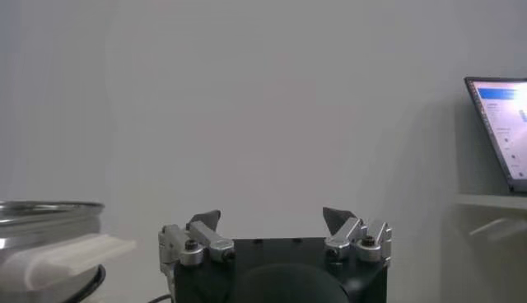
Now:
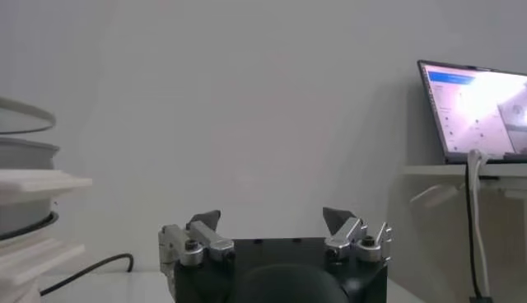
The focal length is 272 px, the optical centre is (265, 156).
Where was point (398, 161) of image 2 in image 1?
[450, 189]
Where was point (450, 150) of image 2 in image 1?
[513, 176]
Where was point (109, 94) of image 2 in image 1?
[149, 135]
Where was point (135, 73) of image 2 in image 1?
[173, 114]
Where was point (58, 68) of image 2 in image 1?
[104, 114]
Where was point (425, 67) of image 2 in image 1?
[474, 84]
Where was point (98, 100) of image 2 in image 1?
[140, 141]
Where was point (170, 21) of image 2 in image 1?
[205, 61]
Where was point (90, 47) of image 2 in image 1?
[132, 92]
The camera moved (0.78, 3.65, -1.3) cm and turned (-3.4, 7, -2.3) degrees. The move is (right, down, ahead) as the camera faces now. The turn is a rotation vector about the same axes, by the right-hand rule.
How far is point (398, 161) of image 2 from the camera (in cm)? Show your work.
Same point in image 1: (450, 189)
Lens distortion: small
Corrected for the turn = (450, 189) rotated by (3.4, -7, 2.3) degrees = (403, 177)
Disparity in y = 177 - 161 = 16 px
Pixels from centre = 177 - 156 = 21 px
Depth = (focal length × move down - pixels from centre × move ahead) / disparity = (272 × 3.65 - 21 × (-1.3)) / 16 = (992.8 - (-27.3)) / 16 = 1020.1 / 16 = 63.8 cm
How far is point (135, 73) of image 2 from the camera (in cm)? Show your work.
Same point in image 1: (173, 114)
Lens distortion: small
Corrected for the turn = (173, 114) rotated by (3.4, -7, 2.3) degrees = (135, 90)
Disparity in y = 90 - 73 = 17 px
Pixels from centre = 90 - 156 = -66 px
Depth = (focal length × move down - pixels from centre × move ahead) / disparity = (272 × 3.65 - (-66) × (-1.3)) / 17 = (992.8 - 85.8) / 17 = 907 / 17 = 53.4 cm
